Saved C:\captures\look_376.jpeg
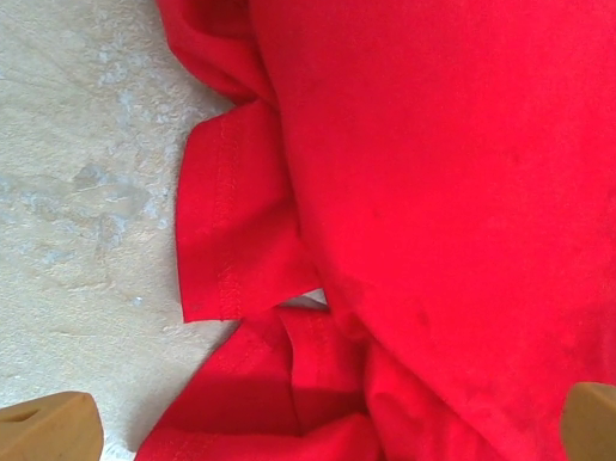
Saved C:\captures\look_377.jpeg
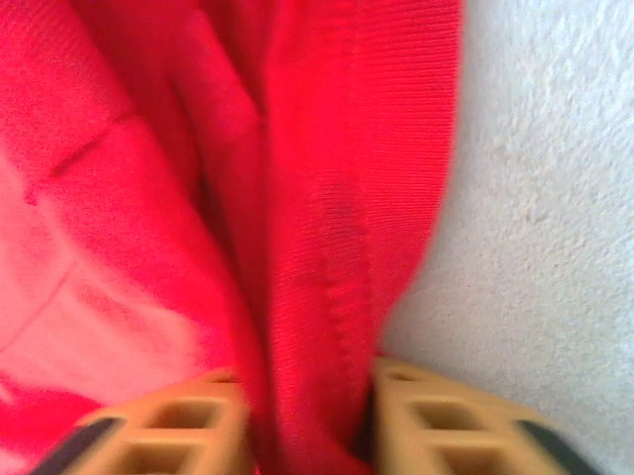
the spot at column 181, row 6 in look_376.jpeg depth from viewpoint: 15.6 cm
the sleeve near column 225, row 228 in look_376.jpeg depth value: 17.4 cm
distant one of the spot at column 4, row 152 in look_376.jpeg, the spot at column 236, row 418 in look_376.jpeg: the spot at column 236, row 418 in look_376.jpeg
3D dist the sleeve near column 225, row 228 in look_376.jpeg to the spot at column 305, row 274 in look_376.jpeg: 3.5 cm
